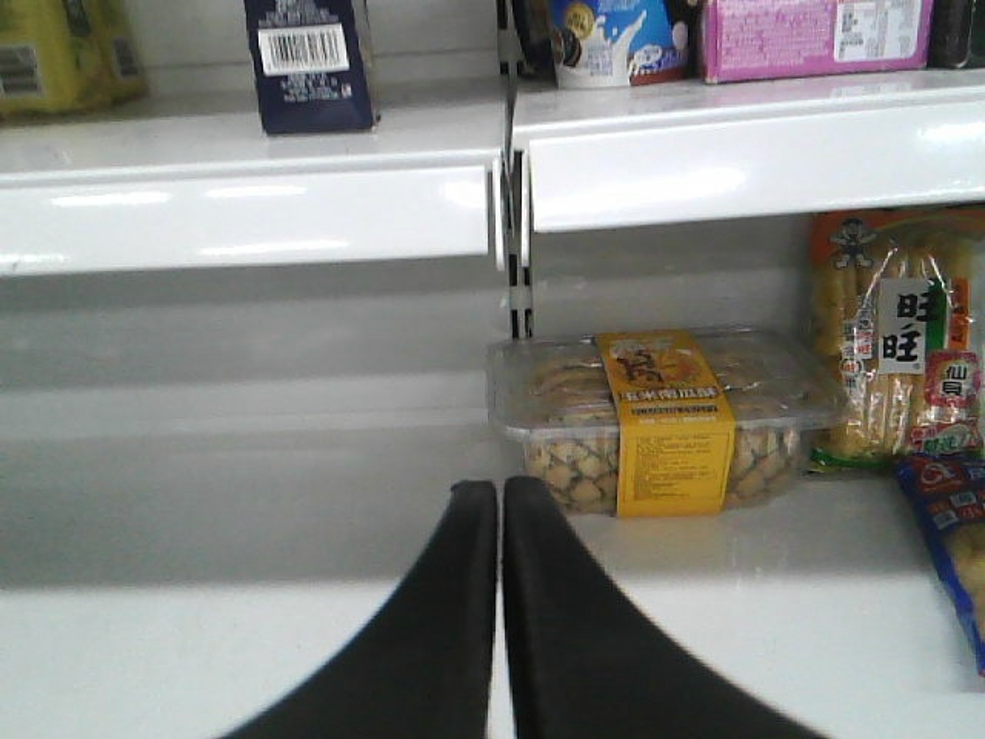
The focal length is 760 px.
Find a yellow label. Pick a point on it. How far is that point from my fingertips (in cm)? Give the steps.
Where the fingertips would meet: at (495, 531), depth ≈ 12.0 cm
Yellow label: at (674, 414), depth ≈ 48.5 cm
Forward = object depth − fingertip depth = 48.5 − 12.0 = 36.5 cm
Right of the fingertips ≈ 11.5 cm
Down from the fingertips ≈ 1.7 cm
Total distance = √(forward² + right² + down²) = √(36.5² + 11.5² + 1.7²) = 38.3 cm
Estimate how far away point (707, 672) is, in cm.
6.9
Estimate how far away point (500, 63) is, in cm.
55.5
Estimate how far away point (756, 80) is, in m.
0.324
